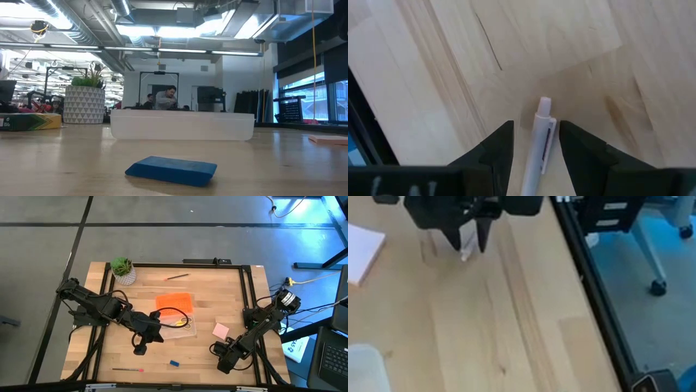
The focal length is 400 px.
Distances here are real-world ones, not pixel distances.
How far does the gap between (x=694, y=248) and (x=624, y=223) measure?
101.7 cm

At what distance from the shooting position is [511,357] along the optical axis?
432 millimetres

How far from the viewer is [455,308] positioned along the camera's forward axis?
1.504 ft

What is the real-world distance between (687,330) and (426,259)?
3.909 feet

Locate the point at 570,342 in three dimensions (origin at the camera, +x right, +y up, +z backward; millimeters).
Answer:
(56, -57, -454)

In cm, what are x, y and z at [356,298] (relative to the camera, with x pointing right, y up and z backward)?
(-18.4, -0.7, -44.7)

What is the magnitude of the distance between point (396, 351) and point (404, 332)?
0.023m

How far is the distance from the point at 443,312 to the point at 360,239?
140mm

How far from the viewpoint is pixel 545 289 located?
19.47 inches

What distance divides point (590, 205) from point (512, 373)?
430 mm

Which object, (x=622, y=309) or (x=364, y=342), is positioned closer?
(x=364, y=342)

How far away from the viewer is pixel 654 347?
135.8 centimetres

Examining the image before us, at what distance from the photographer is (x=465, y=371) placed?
16.29 inches

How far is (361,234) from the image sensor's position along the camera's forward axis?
0.495m

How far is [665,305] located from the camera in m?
1.471

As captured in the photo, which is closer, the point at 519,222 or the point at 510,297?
the point at 510,297

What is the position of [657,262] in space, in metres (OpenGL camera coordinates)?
(0.526, 0.120, -1.528)

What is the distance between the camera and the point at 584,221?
774 millimetres

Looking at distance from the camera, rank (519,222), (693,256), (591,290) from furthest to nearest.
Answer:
(693,256), (519,222), (591,290)

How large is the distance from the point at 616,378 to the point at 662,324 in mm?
1064

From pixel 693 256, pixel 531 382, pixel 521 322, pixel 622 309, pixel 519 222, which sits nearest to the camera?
pixel 531 382

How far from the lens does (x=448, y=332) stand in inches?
17.27

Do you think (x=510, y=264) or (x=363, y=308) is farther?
(x=510, y=264)
